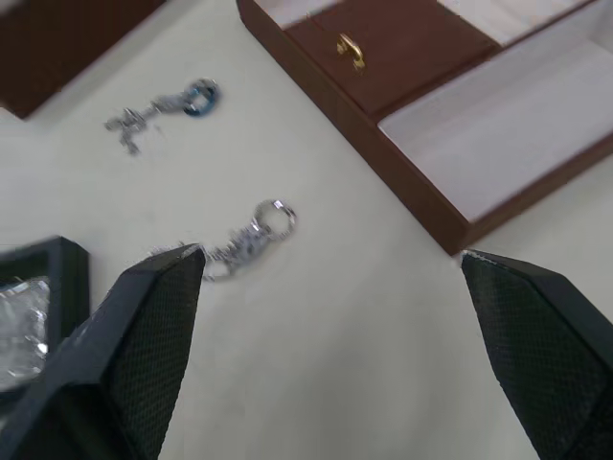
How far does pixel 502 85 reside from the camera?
19.8 cm

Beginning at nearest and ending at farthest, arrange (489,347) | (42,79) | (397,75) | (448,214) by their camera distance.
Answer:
(489,347) → (448,214) → (397,75) → (42,79)

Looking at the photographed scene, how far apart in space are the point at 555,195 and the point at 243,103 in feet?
0.549

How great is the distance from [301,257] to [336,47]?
109mm

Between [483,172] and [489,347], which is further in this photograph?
[483,172]

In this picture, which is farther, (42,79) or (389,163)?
(42,79)

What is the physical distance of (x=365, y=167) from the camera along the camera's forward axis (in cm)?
18.8

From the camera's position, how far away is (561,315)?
0.213 ft

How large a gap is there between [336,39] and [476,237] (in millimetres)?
120

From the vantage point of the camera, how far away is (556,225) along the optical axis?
160 millimetres

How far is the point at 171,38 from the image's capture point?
25.2 cm

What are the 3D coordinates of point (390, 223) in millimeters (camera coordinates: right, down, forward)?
(40, -3, 172)

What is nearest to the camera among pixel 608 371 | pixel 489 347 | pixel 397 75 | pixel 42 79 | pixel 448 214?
pixel 608 371

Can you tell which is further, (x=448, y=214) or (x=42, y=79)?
(x=42, y=79)

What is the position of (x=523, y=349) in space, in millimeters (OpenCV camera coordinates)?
(45, 24, 76)

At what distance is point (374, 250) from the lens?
0.166 metres

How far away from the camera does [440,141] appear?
0.190 meters

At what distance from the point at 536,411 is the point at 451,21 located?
0.602 feet

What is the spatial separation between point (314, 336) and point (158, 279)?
0.303 ft

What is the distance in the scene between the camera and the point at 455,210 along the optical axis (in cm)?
14.4

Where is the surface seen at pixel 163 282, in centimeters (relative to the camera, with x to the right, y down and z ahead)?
(-2.7, 1.0, 7.1)

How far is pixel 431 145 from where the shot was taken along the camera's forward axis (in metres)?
0.189
